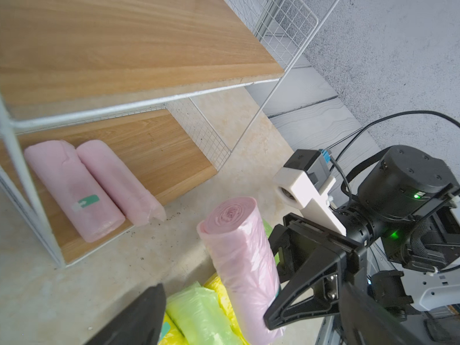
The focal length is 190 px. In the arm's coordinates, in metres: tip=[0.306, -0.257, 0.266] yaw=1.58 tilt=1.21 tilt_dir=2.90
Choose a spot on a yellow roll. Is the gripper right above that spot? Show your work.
Yellow roll: at (214, 284)
Spot straight below the gripper: (242, 294)
Offset right in the image ≈ 0.072 m, after correcting for the viewing angle (in raw pixels, the point is left of the landing spot)
Offset up in the image ≈ 0.049 m
Image right, in the arm's axes = (cos(yaw), sin(yaw)) = (cos(1.58), sin(1.58)) = (-0.009, 1.000)
Image up, in the arm's axes = (-sin(yaw), cos(yaw)) = (-1.000, -0.009)
Move = offset right × image right + offset up × image up = 0.072 × (-0.009, 1.000) + 0.049 × (-1.000, -0.009) = (-0.050, 0.072) m
New position = tip + move = (0.306, -0.257) + (-0.050, 0.072) = (0.256, -0.185) m
Distance to move = √((-0.050)² + 0.072²) = 0.088 m
Lined up (within 0.02 m)? 0.088 ≥ 0.02, so no
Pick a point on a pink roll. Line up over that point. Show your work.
Pink roll: at (93, 213)
Spot straight below the gripper: (242, 294)
Offset right in the image ≈ -0.105 m
Offset up in the image ≈ 0.103 m
Image right, in the arm's axes = (cos(yaw), sin(yaw)) = (cos(1.58), sin(1.58)) = (-0.009, 1.000)
Image up, in the arm's axes = (-sin(yaw), cos(yaw)) = (-1.000, -0.009)
Move = offset right × image right + offset up × image up = -0.105 × (-0.009, 1.000) + 0.103 × (-1.000, -0.009) = (-0.102, -0.106) m
New position = tip + move = (0.306, -0.257) + (-0.102, -0.106) = (0.204, -0.363) m
Distance to move = √((-0.102)² + (-0.106)²) = 0.147 m
Lined up before the move (within 0.02 m)? 0.147 ≥ 0.02, so no
